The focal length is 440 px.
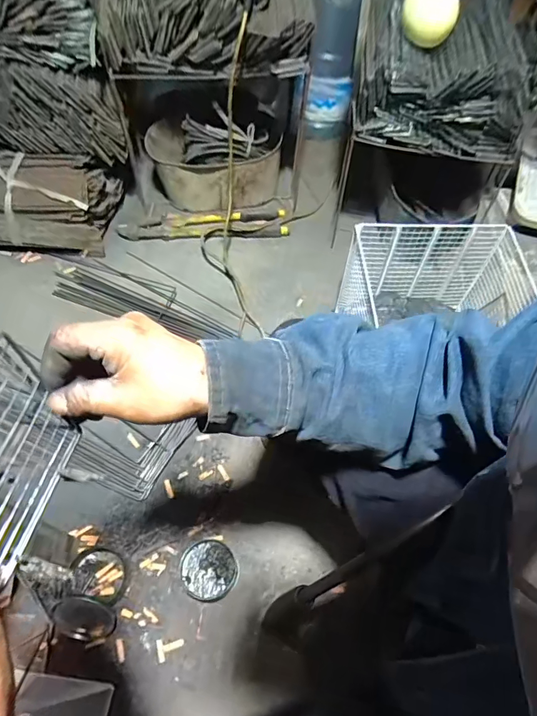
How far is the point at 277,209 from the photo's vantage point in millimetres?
1187

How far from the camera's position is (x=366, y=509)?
430 mm

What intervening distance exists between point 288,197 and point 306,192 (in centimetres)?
6.1

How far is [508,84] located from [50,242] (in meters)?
0.97

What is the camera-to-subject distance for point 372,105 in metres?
0.85

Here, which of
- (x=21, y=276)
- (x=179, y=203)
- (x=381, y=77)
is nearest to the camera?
(x=381, y=77)

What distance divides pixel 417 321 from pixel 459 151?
2.258ft

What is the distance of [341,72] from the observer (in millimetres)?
1196

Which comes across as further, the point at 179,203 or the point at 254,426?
the point at 179,203

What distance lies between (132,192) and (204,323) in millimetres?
434

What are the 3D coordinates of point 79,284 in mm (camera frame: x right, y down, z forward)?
(-439, -162, 1060)

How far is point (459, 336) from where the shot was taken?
0.33m

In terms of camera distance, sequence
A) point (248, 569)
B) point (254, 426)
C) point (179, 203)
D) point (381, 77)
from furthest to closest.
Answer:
point (179, 203), point (381, 77), point (248, 569), point (254, 426)

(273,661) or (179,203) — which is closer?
(273,661)

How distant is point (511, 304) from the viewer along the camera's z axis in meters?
0.86

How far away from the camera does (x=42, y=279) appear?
1059 millimetres

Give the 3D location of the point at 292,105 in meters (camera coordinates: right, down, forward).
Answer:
(0.067, -0.647, 1.208)

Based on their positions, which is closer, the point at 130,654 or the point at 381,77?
the point at 130,654

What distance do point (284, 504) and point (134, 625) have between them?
32.3 centimetres

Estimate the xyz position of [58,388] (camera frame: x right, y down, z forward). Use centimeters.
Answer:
(-14.0, 2.2, 29.7)

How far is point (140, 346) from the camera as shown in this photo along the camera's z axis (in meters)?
0.29

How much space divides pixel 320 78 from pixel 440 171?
0.42 metres

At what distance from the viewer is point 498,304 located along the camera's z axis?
2.879 feet
